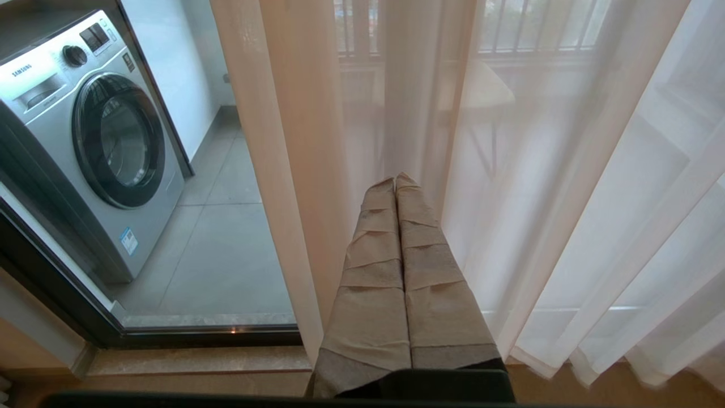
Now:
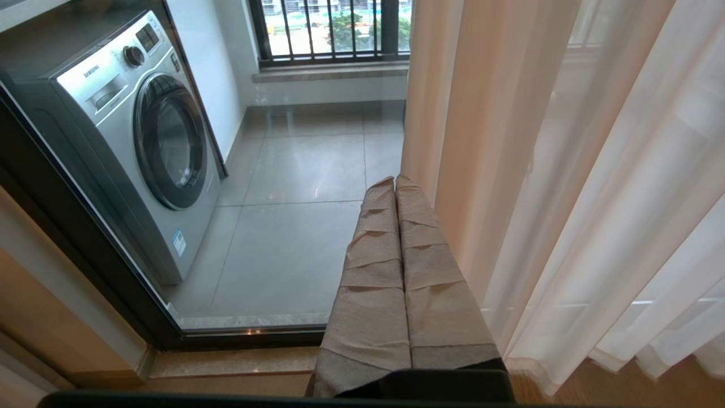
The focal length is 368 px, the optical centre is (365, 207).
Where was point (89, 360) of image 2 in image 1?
[21, 354]
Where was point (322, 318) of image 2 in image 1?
[267, 318]
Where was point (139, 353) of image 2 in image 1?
[75, 351]
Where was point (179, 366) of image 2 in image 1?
[119, 363]
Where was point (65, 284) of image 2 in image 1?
out of view
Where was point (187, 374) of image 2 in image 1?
[125, 372]
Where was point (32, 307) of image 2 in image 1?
out of view
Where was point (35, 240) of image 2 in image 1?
out of view
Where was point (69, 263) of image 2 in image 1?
out of view
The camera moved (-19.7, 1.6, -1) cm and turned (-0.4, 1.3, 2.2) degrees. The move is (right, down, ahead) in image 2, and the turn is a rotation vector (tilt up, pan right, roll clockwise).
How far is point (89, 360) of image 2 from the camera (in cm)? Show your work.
In image 1: (21, 354)
Lens distortion: small
With the camera's turn undone = (21, 354) rotated by (0.4, -1.3, -2.2) degrees = (12, 368)
Parallax in x = 12 - 89 = -77 px
Pixels from centre = 12 - 365 = -353 px
Depth = (focal length * move right - pixels from centre * move ahead) / parallax = (368 * (-19.7) - (-353) * (-1)) / (-77) = (-7249.6 - 353) / (-77) = -7602.6 / (-77) = 98.7 cm
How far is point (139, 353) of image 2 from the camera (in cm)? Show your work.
In image 1: (75, 351)
Lens distortion: small
With the camera's turn undone = (75, 351) rotated by (0.4, -1.3, -2.2) degrees = (68, 362)
Parallax in x = 68 - 139 = -71 px
Pixels from centre = 68 - 365 = -297 px
Depth = (focal length * move right - pixels from centre * move ahead) / parallax = (368 * (-19.7) - (-297) * (-1)) / (-71) = (-7249.6 - 297) / (-71) = -7546.6 / (-71) = 106.3 cm
